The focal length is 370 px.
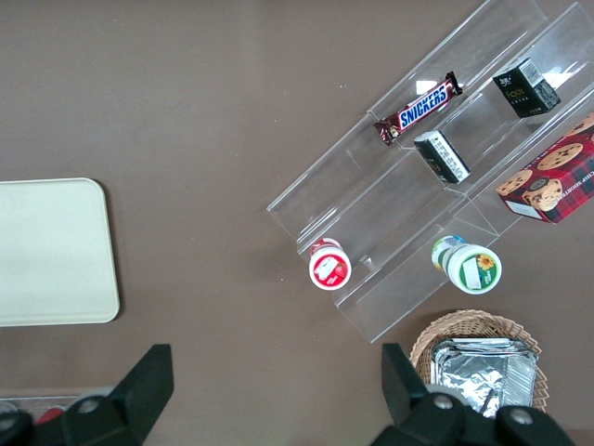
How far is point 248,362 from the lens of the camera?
674mm

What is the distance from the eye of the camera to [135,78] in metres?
0.60

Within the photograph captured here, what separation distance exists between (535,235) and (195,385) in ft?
2.15

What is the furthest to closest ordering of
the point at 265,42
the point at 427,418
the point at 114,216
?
1. the point at 114,216
2. the point at 265,42
3. the point at 427,418

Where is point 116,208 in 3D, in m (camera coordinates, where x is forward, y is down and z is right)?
(0.632, -0.020, -0.318)

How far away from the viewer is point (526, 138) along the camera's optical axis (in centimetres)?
56.5

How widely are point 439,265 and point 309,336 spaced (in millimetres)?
315

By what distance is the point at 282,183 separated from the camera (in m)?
0.62

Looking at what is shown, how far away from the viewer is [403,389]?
0.11 meters

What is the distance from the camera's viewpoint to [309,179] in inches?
24.26

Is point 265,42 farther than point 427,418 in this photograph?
Yes

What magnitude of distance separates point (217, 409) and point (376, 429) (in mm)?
299

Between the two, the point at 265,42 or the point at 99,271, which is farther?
the point at 99,271

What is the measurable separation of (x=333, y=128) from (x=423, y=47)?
186 mm

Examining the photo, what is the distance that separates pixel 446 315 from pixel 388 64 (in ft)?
1.43

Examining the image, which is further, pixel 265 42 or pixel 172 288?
pixel 172 288

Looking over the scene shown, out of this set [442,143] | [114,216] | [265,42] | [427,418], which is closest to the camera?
[427,418]

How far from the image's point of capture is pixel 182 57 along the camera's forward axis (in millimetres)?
589

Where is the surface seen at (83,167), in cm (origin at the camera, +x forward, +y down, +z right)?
(62.1, -8.8, -36.8)

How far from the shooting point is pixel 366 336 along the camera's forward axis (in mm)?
649

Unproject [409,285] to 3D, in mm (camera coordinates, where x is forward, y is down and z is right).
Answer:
(577, 103, 168)

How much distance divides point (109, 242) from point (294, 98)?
40.0 centimetres

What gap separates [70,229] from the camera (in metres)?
0.64
